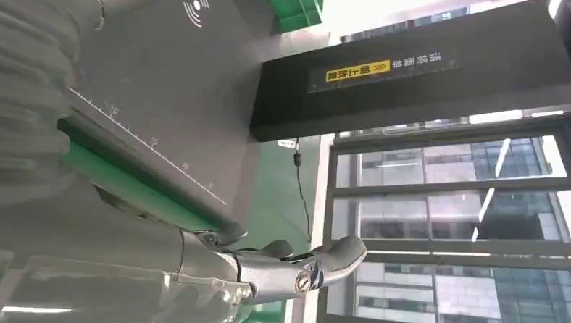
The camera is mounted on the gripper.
<question>Work out how far the spot at (247, 117) is from the camera's viewpoint. Answer in millimeters.</question>
<answer>472</answer>
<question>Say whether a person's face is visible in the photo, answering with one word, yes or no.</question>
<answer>No</answer>
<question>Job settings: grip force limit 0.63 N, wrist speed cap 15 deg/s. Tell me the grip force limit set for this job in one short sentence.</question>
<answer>The grip force limit is 0.63 N.</answer>
<question>The spot at (264, 130) nearer to the lens than the black scanner post at (424, 79)? Answer yes or no.</question>
<answer>no</answer>
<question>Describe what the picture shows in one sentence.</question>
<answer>A sideways view shows a metallic robot hand beside a dark flat platform with ruler markings, a black post with a yellow label, some green surfaces, and large windows facing other buildings.</answer>
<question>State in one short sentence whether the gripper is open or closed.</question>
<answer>The robot hand appears open, with a finger extended.</answer>
<question>how far between the black scanner post at (424, 79) and the spot at (247, 117)
Answer in millimeters.</question>
<answer>247</answer>
<question>Please tell me the depth of the spot at (136, 42) as seen from the camera. Answer in millimeters.</question>
<answer>281</answer>
